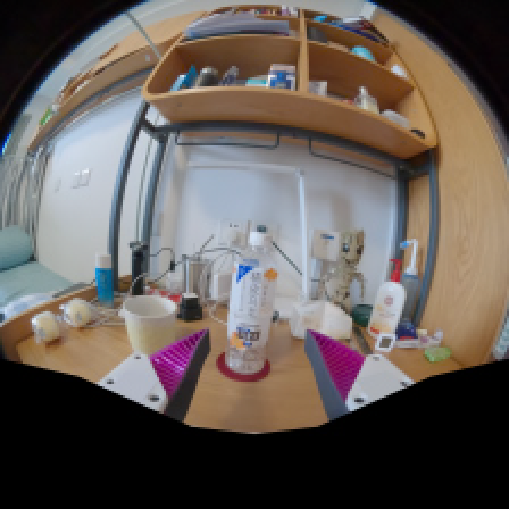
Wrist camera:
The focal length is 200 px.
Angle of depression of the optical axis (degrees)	7
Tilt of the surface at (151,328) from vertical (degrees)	6
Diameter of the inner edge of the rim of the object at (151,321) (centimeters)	8
